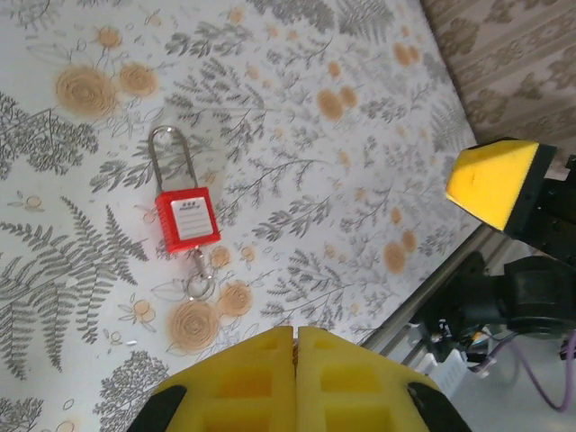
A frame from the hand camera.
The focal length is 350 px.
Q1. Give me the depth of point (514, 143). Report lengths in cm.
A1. about 21.1 centimetres

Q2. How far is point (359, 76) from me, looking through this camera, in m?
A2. about 0.472 metres

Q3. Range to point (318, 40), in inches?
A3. about 17.2 inches

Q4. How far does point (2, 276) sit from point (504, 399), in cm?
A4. about 63.2 centimetres

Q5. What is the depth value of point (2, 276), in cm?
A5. about 21.1 centimetres

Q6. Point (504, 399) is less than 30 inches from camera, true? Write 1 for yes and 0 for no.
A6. 1

